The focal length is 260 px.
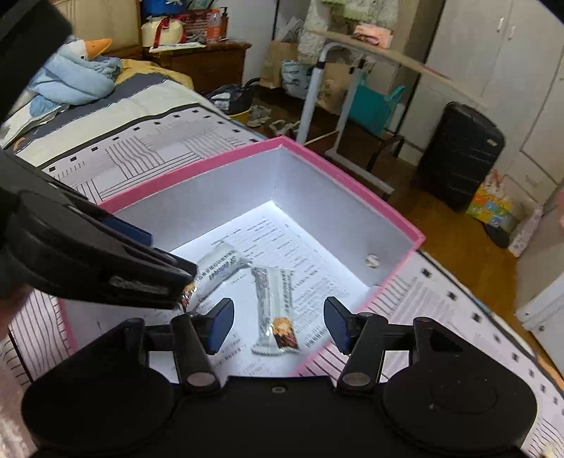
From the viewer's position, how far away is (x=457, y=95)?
1.010 m

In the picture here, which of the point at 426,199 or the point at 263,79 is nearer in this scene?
the point at 426,199

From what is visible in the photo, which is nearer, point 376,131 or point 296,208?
point 296,208

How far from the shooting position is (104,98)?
23.52 inches

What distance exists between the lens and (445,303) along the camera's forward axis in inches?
12.31

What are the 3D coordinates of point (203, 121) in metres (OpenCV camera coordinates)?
(-0.169, -0.279, 0.535)

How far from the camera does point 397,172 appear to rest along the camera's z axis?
1.362m

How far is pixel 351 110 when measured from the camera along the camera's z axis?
3.856ft

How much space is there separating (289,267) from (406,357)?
17.9cm

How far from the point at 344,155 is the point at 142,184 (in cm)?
125.7

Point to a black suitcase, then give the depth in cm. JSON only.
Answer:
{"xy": [462, 155], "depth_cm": 103.1}

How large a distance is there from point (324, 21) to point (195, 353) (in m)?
1.371

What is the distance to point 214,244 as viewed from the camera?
0.322 metres

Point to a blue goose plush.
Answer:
[74,74]

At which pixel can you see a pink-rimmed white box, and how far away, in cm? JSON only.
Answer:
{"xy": [353, 183], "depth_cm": 26.7}

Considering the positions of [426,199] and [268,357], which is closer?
[268,357]

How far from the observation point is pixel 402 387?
4.9 cm

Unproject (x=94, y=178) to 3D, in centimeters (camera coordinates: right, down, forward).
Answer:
(-32.2, -11.6, 36.7)

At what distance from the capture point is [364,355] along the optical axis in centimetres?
6.8

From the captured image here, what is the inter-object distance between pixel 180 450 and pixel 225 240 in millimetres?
301
